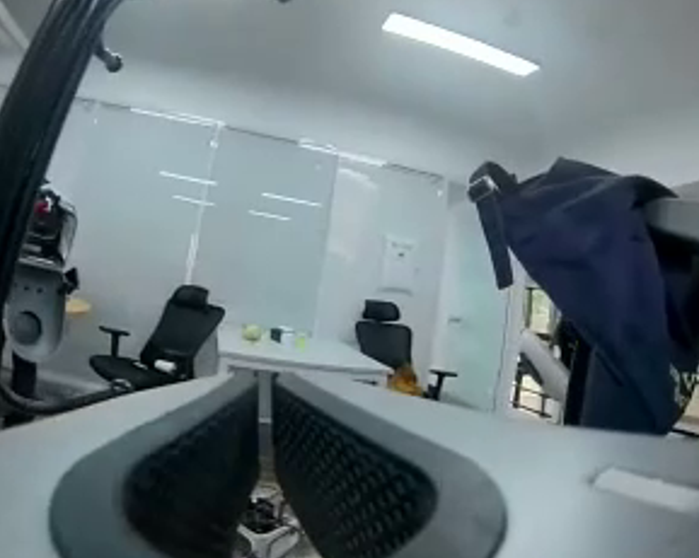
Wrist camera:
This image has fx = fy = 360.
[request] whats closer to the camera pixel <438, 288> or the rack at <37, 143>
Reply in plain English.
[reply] In this photo, of pixel <438, 288> and the rack at <37, 143>, the one closer to the camera is the rack at <37, 143>.
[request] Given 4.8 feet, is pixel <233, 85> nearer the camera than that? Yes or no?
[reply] No.
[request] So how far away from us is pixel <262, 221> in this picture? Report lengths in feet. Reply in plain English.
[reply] In this image, the depth of pixel <262, 221> is roughly 9.7 feet.
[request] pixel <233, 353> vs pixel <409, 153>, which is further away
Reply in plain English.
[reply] As for pixel <233, 353> and pixel <409, 153>, the farther away is pixel <409, 153>.
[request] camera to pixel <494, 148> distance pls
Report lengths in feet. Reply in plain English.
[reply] The distance from the camera to pixel <494, 148> is 12.9 feet.
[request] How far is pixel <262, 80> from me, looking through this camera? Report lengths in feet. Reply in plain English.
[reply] Looking through the camera, pixel <262, 80> is about 9.6 feet away.
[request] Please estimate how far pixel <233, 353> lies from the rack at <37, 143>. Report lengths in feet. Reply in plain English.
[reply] The distance separating pixel <233, 353> and the rack at <37, 143> is roughly 6.0 feet.
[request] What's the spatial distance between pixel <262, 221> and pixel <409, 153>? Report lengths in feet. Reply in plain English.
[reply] The straight-line distance between pixel <262, 221> and pixel <409, 153> is 5.3 feet.
